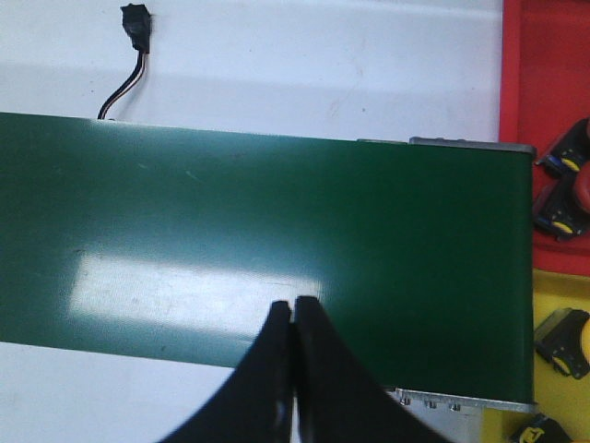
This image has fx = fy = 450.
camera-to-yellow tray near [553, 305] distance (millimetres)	326
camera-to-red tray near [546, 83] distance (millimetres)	364
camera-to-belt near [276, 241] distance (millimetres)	280
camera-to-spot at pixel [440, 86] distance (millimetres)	371
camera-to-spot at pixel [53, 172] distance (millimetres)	296
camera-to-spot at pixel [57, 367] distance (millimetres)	339
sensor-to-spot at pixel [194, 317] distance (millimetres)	272
